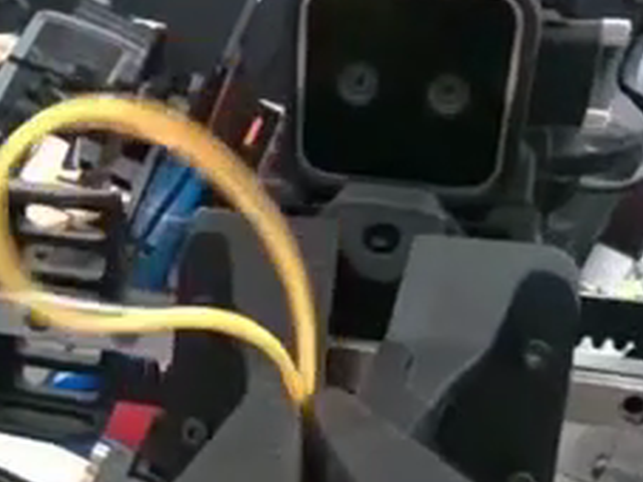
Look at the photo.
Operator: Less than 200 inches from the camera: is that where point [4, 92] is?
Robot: Yes.
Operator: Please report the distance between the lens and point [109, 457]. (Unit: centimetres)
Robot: 74.1 centimetres.
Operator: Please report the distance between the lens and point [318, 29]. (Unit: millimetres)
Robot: 190 millimetres.
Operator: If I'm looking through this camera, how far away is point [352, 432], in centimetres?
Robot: 9.1 centimetres.
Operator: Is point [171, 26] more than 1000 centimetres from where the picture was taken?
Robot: No.
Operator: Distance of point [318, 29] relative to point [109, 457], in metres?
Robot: 0.620 metres.
